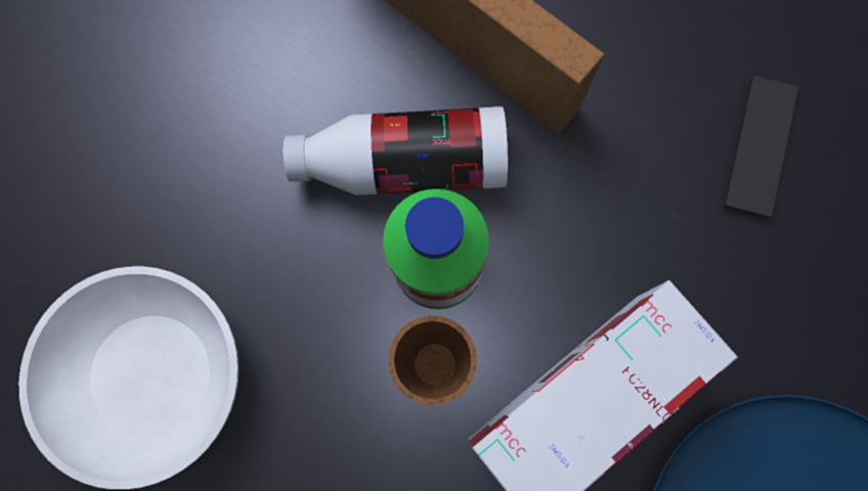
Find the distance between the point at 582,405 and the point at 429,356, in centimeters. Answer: 11.6 cm
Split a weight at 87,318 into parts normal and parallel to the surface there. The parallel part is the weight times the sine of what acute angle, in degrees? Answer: 49 deg
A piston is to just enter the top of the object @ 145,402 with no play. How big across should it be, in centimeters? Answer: 12.3 cm
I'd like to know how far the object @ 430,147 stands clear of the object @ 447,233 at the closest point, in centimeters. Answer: 1.6 cm
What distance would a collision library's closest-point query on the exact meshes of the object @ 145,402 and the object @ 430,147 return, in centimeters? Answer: 8.8 cm
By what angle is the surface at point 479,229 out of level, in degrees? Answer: 56 deg
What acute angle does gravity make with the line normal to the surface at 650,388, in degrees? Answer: 0 deg
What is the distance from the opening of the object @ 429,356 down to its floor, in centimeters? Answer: 7.0 cm
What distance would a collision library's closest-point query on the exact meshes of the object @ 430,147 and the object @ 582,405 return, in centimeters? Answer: 10.8 cm
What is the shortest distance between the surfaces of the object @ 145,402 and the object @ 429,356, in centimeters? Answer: 9.5 cm
